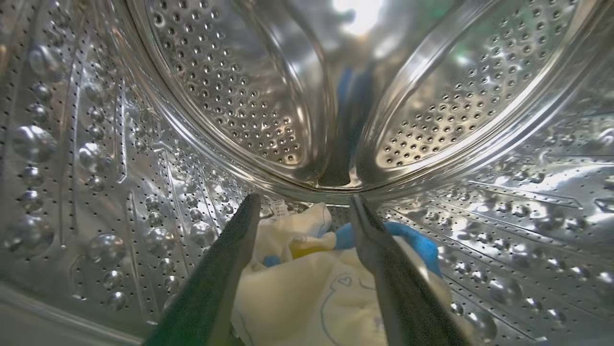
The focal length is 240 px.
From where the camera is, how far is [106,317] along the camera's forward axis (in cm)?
11.5

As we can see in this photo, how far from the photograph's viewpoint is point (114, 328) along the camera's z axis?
113 millimetres
